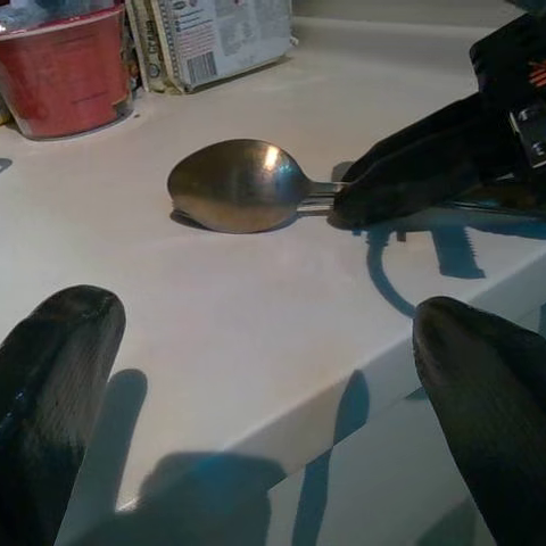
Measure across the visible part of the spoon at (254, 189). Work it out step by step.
Real span ~ 4.3 cm
Edge pixels: (254, 139), (254, 232)
Apparent span = 232 - 139 = 93 px
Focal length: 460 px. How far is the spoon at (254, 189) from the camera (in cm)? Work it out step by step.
Distance from the camera = focal length * real span / apparent span = 460 * 4.3 / 93 = 21.3 cm
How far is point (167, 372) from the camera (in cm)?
15.8
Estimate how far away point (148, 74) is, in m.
0.463
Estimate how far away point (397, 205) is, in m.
0.196
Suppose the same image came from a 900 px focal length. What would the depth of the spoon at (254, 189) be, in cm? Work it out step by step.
Distance from the camera = focal length * real span / apparent span = 900 * 4.3 / 93 = 41.6 cm
